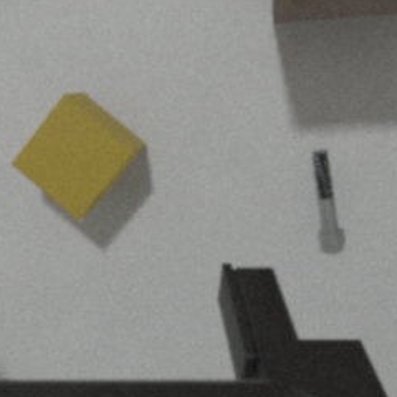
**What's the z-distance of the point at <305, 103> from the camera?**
Roughly 0.240 m.

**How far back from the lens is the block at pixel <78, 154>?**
Roughly 0.214 m.

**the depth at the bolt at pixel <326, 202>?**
Roughly 0.239 m.

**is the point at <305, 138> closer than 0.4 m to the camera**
Yes.

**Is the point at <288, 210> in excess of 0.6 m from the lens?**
No.

